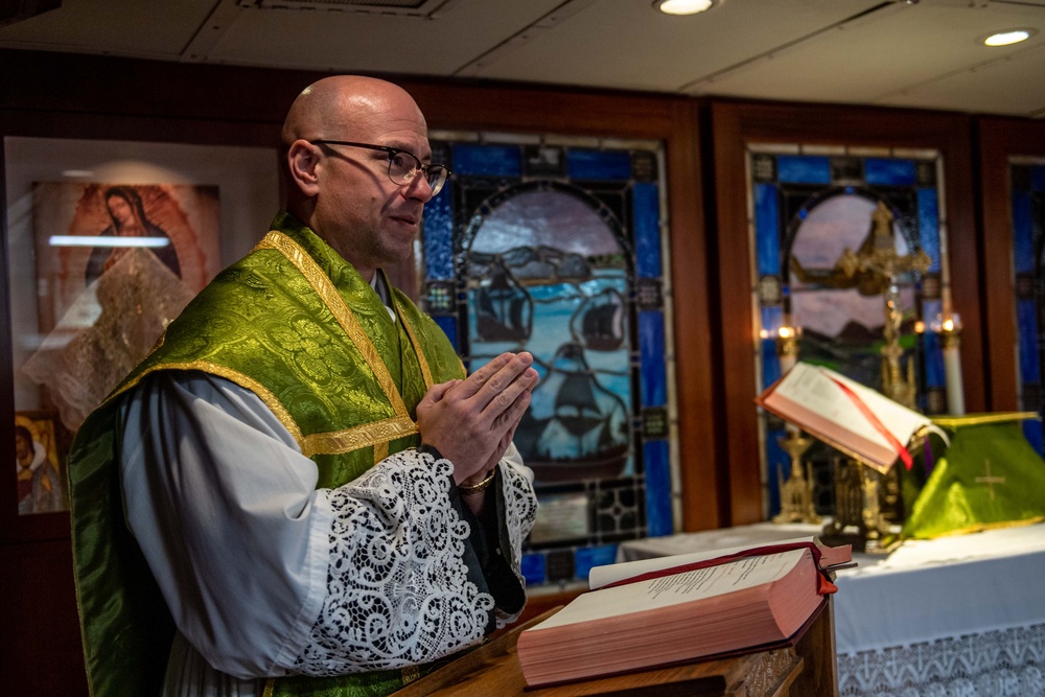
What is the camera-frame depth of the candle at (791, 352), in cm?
390.0
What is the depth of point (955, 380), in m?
3.863
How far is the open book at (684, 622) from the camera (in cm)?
114.4
